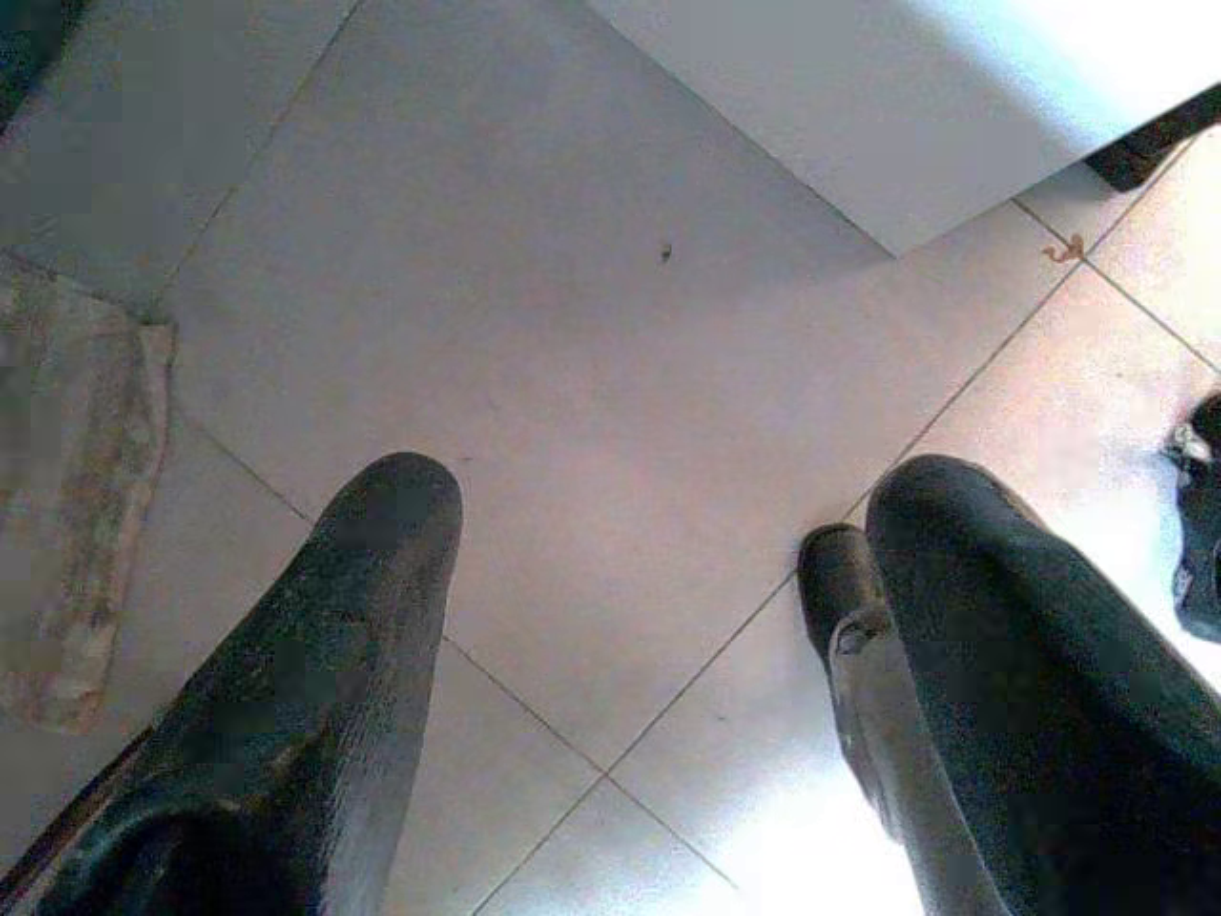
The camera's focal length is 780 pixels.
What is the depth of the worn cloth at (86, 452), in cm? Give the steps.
Real span ~ 39.6 cm
Edge pixels: (86, 291), (86, 722)
Apparent span = 722 - 291 = 431 px
Distance = focal length * real span / apparent span = 780 * 39.6 / 431 = 71.7 cm
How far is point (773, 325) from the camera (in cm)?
60.6
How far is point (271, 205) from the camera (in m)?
0.652
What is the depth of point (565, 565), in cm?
64.1
